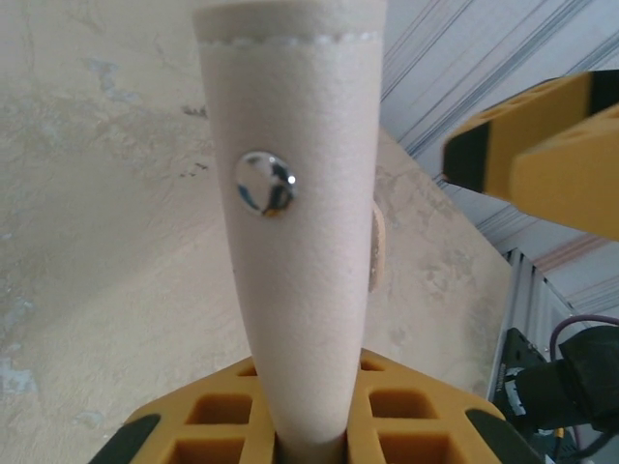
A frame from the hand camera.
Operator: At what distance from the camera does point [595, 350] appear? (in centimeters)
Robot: 34.6 centimetres
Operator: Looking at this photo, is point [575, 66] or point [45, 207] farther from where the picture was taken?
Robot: point [575, 66]
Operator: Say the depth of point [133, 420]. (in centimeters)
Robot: 6.2 centimetres
